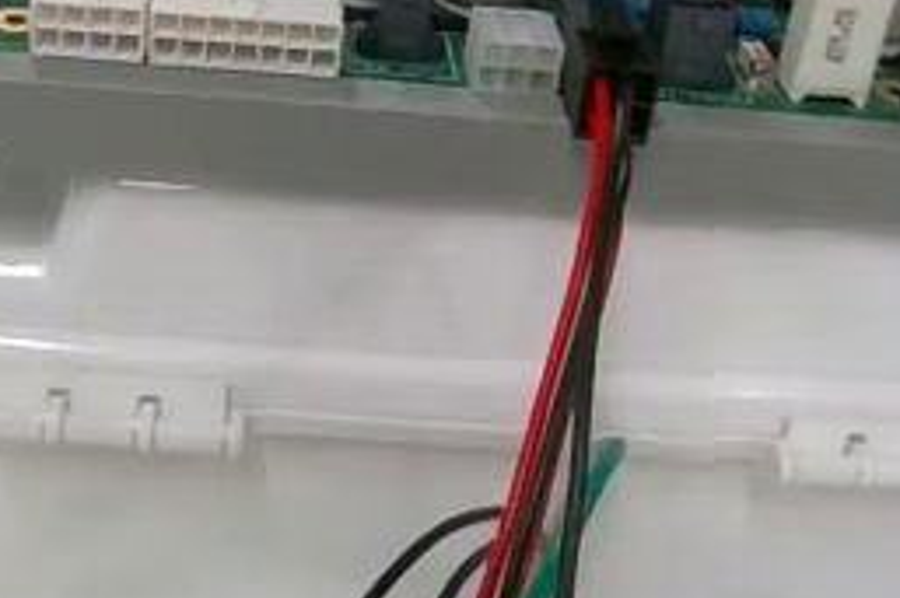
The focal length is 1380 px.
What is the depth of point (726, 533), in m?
0.276
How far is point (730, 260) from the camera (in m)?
0.241
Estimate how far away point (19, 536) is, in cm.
26.6
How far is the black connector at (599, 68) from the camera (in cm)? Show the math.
Physical size ≈ 1.5 cm
Opposite edges: (565, 68), (656, 68)
Size in pixels = 656 − 565 = 91 px
Depth = focal length × physical size / size in pixels = 1380 × 1.5 / 91 = 22.7 cm
